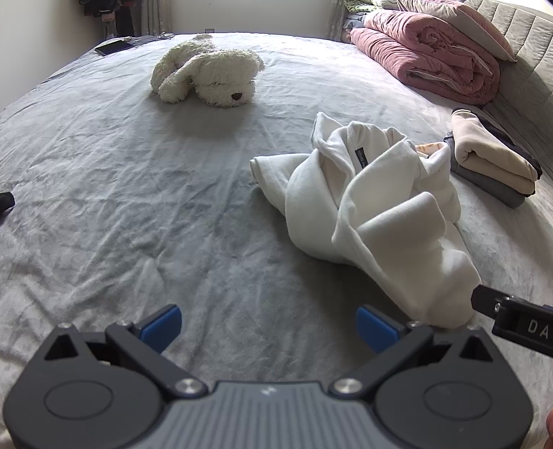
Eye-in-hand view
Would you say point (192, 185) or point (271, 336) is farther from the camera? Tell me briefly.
Between point (192, 185) and point (271, 336), the one lying at greater depth is point (192, 185).
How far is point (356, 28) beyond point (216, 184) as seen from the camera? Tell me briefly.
From the viewpoint, point (356, 28) is farther than point (216, 184) by approximately 79.8 cm.
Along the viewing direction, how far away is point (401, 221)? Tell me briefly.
Point (401, 221) lies at roughly 18.5 cm from the camera.
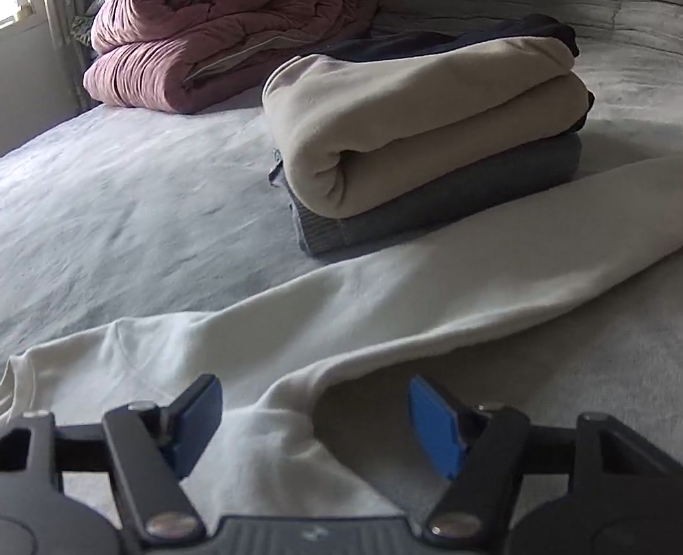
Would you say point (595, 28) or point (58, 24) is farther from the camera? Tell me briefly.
Between point (595, 28) and point (58, 24), the one lying at greater depth is point (58, 24).
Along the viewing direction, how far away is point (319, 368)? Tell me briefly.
Point (319, 368) lies at roughly 17.4 cm from the camera.
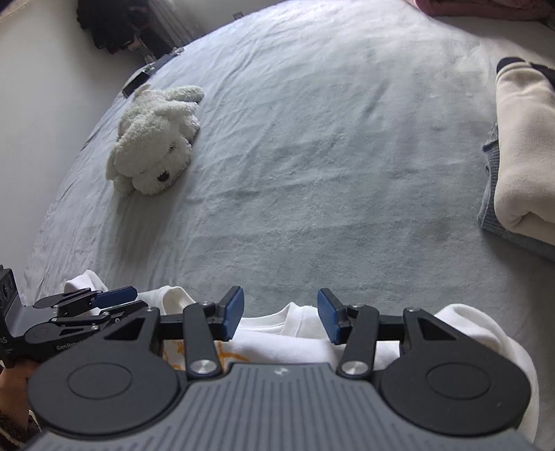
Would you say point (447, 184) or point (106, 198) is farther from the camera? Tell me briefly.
Between point (447, 184) and point (106, 198), the one lying at greater depth is point (106, 198).
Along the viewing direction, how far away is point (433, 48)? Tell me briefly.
Point (433, 48) lies at roughly 30.4 cm from the camera.
